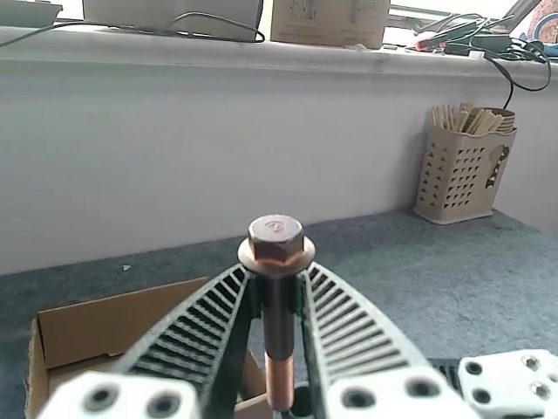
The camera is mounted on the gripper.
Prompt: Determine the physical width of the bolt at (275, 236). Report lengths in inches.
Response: ~0.7 inches

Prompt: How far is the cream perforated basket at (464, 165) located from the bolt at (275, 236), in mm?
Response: ~616 millimetres

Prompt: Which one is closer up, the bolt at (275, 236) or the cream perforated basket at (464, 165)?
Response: The bolt

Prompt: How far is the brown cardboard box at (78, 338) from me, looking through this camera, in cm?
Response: ~34.2 centimetres

